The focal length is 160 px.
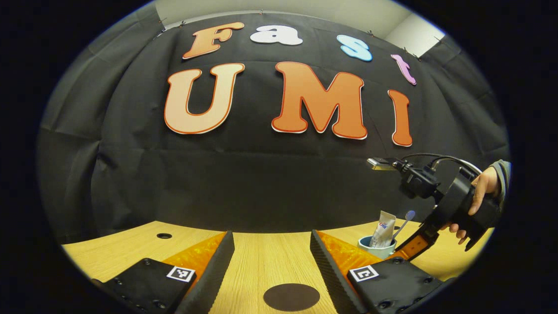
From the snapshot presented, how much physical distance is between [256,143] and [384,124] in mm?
545

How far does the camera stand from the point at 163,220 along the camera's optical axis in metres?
0.484

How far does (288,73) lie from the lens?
52.1cm

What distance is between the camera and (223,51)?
1.682 ft

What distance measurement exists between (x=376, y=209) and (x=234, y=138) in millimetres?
676

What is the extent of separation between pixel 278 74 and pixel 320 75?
0.545ft

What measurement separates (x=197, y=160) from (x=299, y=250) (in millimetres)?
492

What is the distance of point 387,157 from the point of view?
56.8 centimetres

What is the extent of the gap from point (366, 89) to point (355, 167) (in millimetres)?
395

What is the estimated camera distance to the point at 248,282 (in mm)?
254

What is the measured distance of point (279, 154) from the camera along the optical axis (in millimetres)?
519

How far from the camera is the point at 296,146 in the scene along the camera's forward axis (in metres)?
0.523

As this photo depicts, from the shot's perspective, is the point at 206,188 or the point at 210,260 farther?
the point at 206,188

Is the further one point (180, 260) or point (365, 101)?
point (365, 101)

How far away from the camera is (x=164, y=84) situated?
0.482 meters

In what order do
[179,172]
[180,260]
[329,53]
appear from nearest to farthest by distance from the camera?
[180,260], [179,172], [329,53]

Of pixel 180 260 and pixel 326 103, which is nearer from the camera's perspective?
pixel 180 260

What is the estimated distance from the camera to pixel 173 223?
49.0 centimetres

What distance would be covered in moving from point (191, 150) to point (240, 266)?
1.476ft

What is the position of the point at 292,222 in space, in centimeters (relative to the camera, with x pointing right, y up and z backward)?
(5.4, -27.6, -54.0)

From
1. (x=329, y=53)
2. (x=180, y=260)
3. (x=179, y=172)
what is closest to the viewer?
(x=180, y=260)

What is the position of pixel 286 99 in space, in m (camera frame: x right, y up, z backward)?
(0.027, 0.225, -0.514)

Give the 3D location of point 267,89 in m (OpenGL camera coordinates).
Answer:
(-0.039, 0.272, -0.511)
